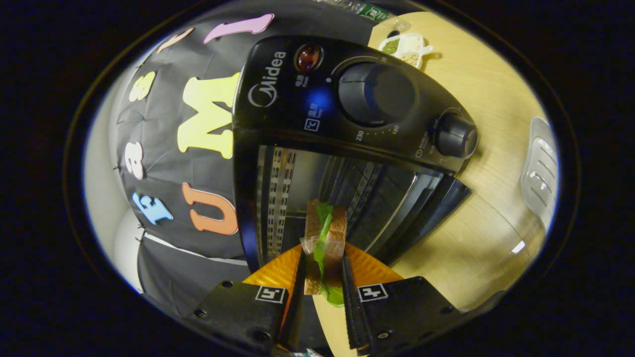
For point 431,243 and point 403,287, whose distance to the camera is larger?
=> Point 431,243.
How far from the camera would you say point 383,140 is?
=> 3.0 inches.
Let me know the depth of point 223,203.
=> 23.1 inches.
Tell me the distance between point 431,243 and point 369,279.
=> 5.5 inches.
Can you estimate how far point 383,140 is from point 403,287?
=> 3.6 inches.
